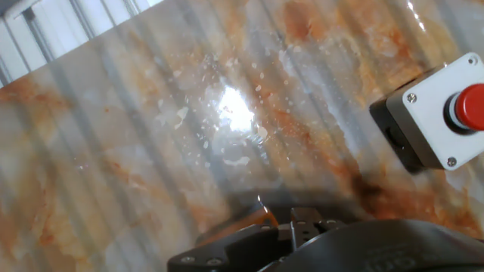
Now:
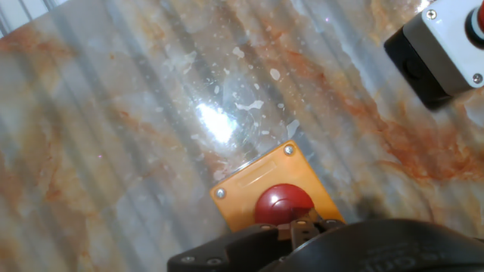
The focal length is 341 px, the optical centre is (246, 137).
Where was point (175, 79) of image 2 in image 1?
[166, 134]
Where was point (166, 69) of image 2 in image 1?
[158, 123]
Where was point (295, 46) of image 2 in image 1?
[283, 106]
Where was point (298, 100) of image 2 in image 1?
[283, 158]
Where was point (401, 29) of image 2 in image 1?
[385, 102]
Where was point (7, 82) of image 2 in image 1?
[6, 131]
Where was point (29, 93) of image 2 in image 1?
[26, 142]
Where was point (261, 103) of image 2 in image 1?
[247, 159]
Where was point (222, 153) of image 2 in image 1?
[208, 206]
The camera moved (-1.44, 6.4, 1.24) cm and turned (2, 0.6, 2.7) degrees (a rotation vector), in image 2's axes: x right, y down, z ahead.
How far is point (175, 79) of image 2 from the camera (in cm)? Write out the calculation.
In image 1: (166, 134)
Lens distortion: small
Without the rotation = (166, 134) rotated by (-2, -0.6, -2.7) degrees = (162, 150)
Disparity in y = 150 - 79 = 71 px
Pixels from centre = 150 - 137 = 13 px
Depth = (focal length * move down - pixels from centre * move ahead) / disparity = (341 * 6.4 - 13 * 1.24) / 71 = (2182.4 - 16.12) / 71 = 2166.28 / 71 = 30.5 cm
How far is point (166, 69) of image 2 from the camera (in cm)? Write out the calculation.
In image 1: (158, 123)
Lens distortion: small
Without the rotation = (158, 123) rotated by (-2, -0.6, -2.7) degrees = (154, 139)
Disparity in y = 139 - 69 = 70 px
Pixels from centre = 139 - 137 = 2 px
Depth = (focal length * move down - pixels from centre * move ahead) / disparity = (341 * 6.4 - 2 * 1.24) / 70 = (2182.4 - 2.48) / 70 = 2179.92 / 70 = 31.1 cm
